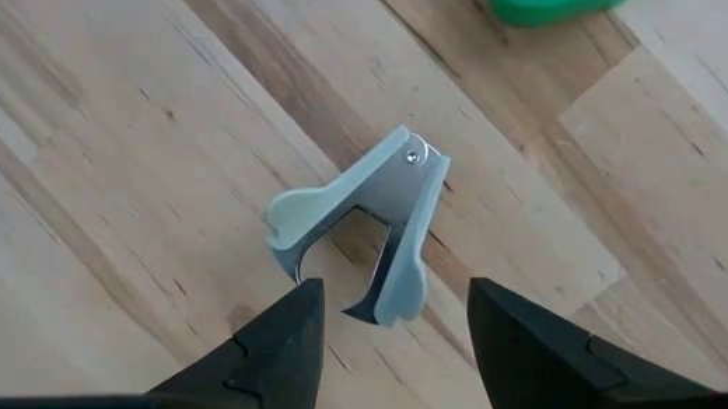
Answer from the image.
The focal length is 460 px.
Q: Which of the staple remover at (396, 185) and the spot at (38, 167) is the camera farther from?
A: the spot at (38, 167)
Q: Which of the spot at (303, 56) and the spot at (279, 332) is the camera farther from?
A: the spot at (303, 56)
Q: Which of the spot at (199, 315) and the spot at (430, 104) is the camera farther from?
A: the spot at (199, 315)
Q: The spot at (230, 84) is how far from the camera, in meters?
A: about 0.152 m
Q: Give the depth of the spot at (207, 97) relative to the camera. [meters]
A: about 0.154 m
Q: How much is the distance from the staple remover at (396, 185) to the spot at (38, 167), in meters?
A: about 0.140 m
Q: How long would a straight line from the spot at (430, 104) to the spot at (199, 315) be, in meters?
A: about 0.111 m
